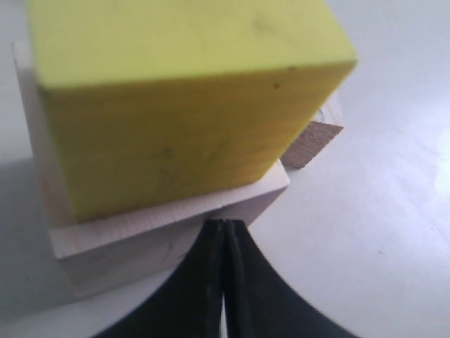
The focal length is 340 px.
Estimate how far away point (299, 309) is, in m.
0.068
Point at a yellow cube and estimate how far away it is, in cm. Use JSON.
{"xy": [174, 98], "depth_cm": 6.0}
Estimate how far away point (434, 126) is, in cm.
28.5
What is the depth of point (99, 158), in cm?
6.8
